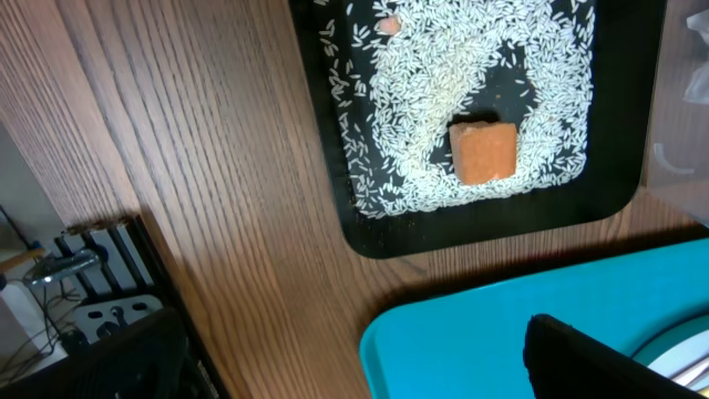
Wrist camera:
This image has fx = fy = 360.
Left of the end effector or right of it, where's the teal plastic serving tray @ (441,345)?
right

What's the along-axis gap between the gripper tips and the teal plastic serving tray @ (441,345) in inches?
6.4

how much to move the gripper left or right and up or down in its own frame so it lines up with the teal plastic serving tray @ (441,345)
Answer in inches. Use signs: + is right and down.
(3.0, 7.3)

